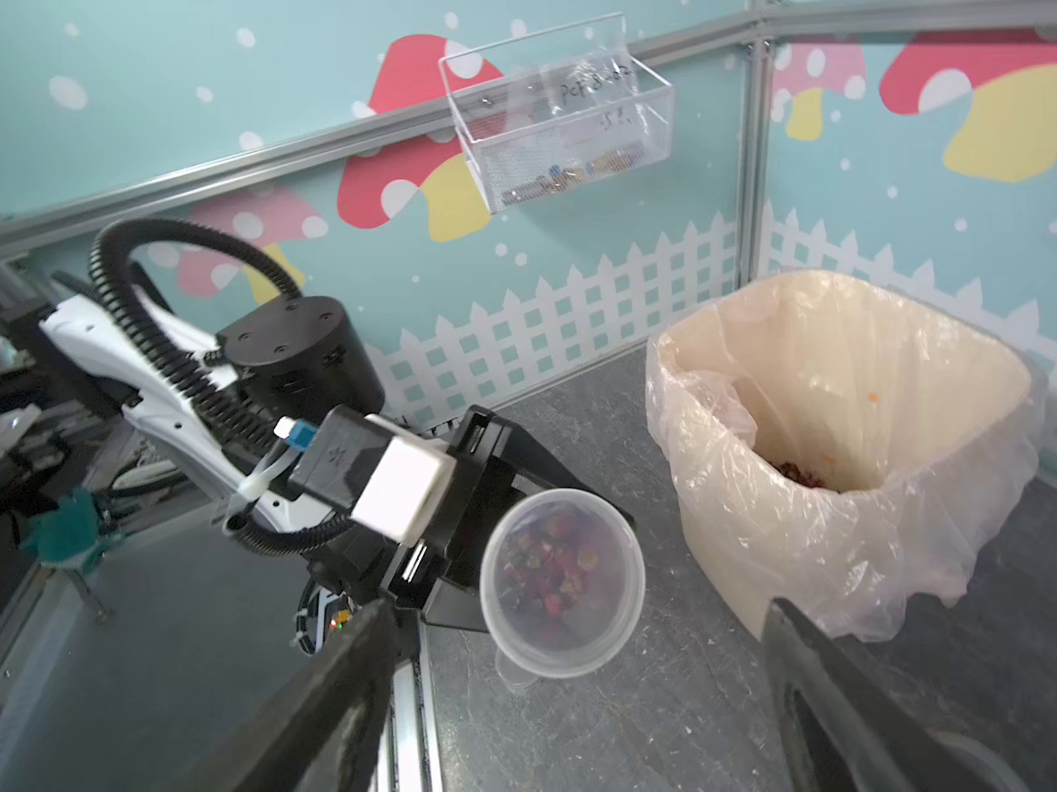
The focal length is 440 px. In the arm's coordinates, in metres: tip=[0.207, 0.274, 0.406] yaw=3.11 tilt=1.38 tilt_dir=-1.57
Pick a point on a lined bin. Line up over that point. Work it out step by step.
Lined bin: at (952, 328)
Where the gripper would land: below the picture
Gap right in the picture ≈ 0.261 m
Gap up in the picture ≈ 0.245 m
Picture right, in the arm's axes = (cos(yaw), sin(yaw)) = (cos(3.11), sin(3.11)) = (-1.000, 0.032)
Picture up, in the arm's axes = (-sin(yaw), cos(yaw)) = (-0.032, -1.000)
Move = gap right × picture right + gap up × picture up = 0.261 × (-1.000, 0.032) + 0.245 × (-0.032, -1.000) = (-0.269, -0.237) m
New position = tip + move = (0.207, 0.274) + (-0.269, -0.237) = (-0.062, 0.037) m
Length of the move = √((-0.269)² + (-0.237)²) = 0.359 m
Lined up before the move (within 0.02 m)? 0.359 ≥ 0.02, so no
